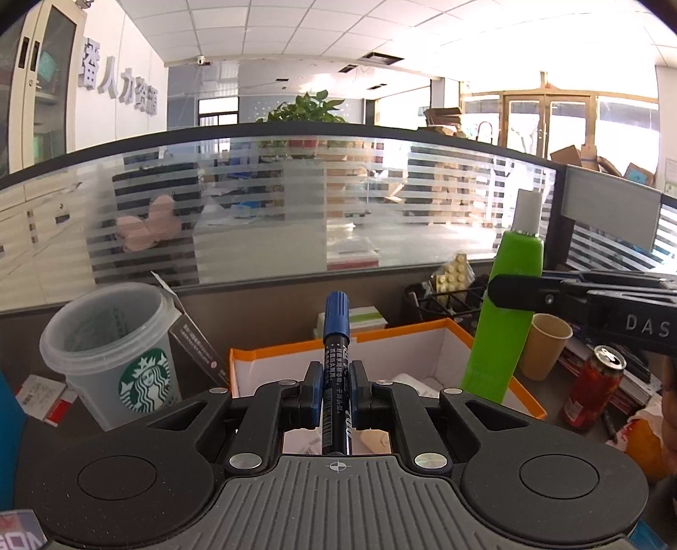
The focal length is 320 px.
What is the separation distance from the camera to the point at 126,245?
1.177 feet

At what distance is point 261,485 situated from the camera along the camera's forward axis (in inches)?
2.06

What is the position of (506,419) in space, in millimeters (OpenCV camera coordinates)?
(46, 35, 72)

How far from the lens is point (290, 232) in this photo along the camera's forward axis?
0.43 m

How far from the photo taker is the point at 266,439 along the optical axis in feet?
0.22

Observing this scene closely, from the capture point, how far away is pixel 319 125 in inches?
14.70

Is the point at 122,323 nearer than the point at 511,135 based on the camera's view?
Yes

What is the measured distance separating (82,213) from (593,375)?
0.71 metres

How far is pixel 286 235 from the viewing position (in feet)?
1.41

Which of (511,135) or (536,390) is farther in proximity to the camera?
(511,135)

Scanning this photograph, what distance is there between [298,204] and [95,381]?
32.8cm

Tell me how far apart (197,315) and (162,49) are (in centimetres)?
424.0

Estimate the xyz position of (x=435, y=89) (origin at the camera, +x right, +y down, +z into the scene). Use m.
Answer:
(1.714, -3.582, 4.569)

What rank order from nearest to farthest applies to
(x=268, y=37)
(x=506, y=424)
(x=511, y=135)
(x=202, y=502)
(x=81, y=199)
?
1. (x=202, y=502)
2. (x=506, y=424)
3. (x=81, y=199)
4. (x=268, y=37)
5. (x=511, y=135)

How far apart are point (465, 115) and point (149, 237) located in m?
5.56

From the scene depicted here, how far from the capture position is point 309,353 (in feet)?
1.19

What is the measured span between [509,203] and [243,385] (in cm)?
54.6

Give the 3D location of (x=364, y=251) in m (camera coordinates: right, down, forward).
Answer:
(0.038, -0.061, 0.474)

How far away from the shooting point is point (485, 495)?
4.6 centimetres

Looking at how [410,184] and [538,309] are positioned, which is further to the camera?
[410,184]

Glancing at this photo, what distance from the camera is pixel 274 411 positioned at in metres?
0.08

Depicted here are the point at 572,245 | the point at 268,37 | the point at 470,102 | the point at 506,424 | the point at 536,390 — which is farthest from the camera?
the point at 470,102

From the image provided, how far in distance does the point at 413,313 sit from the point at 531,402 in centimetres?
22.8
